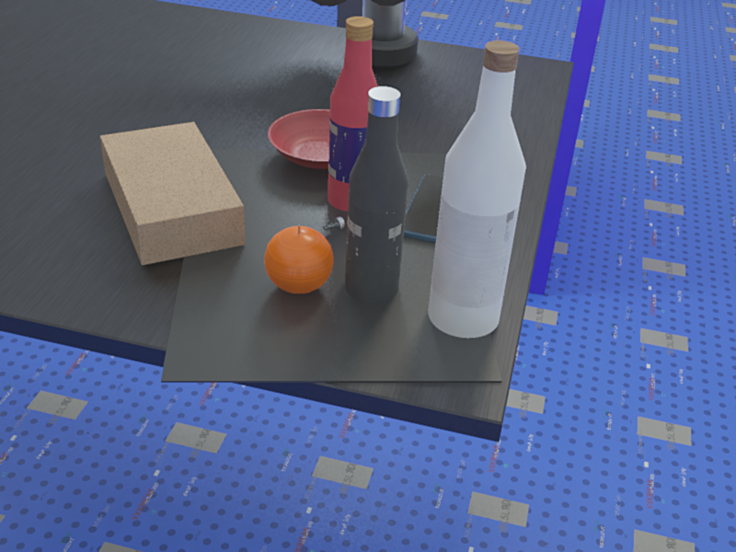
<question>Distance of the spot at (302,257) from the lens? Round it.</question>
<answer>95cm</answer>
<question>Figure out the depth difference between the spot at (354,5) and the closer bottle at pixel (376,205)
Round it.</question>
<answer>178cm</answer>
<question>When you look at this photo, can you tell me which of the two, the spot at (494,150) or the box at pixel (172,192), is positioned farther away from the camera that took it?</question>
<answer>the box at pixel (172,192)</answer>
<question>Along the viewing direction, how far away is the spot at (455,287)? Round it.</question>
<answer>91cm</answer>
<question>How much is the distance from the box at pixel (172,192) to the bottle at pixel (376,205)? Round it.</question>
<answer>27cm</answer>
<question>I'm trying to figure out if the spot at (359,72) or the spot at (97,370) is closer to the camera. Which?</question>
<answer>the spot at (359,72)</answer>
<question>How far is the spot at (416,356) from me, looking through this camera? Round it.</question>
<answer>92cm</answer>
